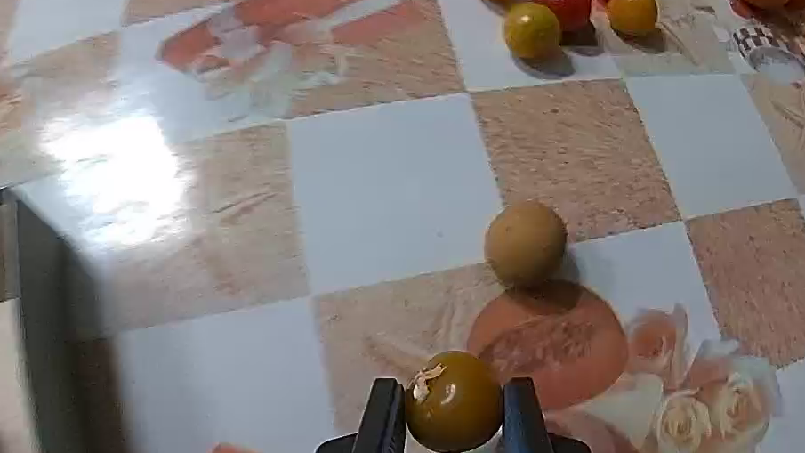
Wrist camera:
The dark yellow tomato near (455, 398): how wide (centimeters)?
Close to 2.1 centimeters.

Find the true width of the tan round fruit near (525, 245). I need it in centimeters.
Around 2.3 centimeters across.

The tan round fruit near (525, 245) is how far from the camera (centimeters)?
Maybe 15.4 centimeters.

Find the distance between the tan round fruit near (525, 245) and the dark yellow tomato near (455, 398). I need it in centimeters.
They're about 5.7 centimeters apart.

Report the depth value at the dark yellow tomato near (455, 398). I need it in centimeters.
Around 11.2 centimeters.

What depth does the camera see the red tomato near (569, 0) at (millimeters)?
Roughly 195 millimeters from the viewpoint.

